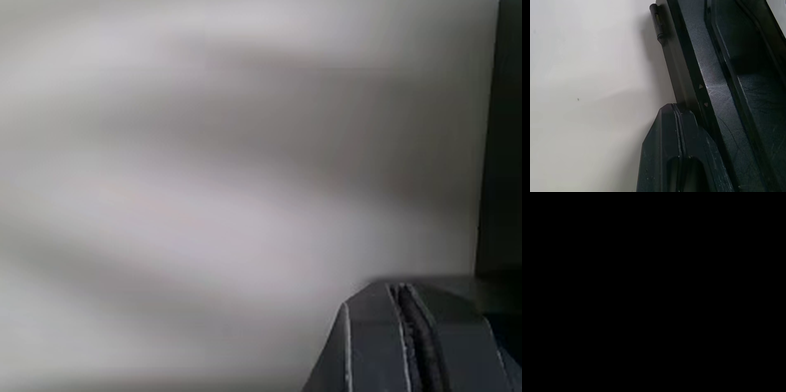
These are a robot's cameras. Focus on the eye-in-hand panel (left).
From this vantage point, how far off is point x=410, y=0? 11.6 centimeters or so.
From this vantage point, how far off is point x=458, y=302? 8.0 centimeters or so.
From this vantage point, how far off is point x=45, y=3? 11.2 centimeters or so.
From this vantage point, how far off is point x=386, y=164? 10.8 centimeters or so.
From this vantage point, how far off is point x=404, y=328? 7.4 centimeters or so.
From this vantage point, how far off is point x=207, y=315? 9.9 centimeters or so.
